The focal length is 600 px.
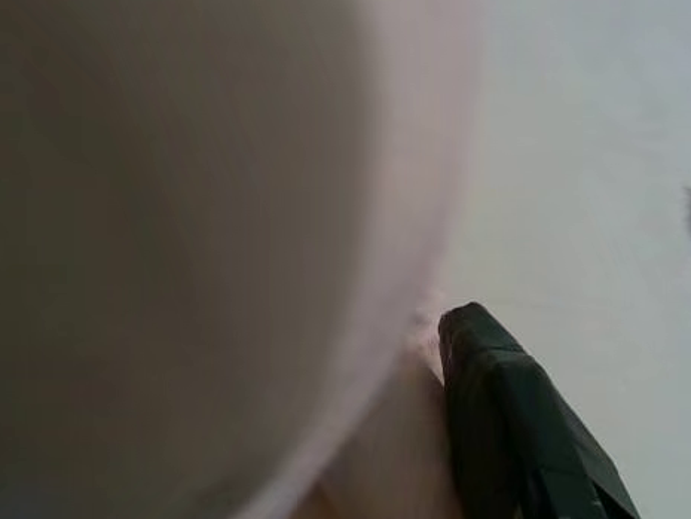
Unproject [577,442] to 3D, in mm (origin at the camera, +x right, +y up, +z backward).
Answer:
(26, -21, -71)

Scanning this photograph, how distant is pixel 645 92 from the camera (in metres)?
0.267

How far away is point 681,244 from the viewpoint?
9.17 inches

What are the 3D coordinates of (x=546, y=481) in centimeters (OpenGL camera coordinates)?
(2.1, -2.4, -6.6)

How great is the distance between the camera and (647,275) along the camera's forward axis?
8.63 inches

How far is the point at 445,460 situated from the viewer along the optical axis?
0.085 m

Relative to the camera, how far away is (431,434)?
8.7 cm

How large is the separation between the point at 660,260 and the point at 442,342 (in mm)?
168

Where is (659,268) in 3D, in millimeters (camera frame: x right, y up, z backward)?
(111, -3, -223)

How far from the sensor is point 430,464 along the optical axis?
0.278ft

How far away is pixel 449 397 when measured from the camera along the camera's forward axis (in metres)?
0.084

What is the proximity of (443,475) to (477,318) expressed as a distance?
2.2 centimetres

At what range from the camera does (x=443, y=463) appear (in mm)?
85

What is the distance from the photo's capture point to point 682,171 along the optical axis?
252mm
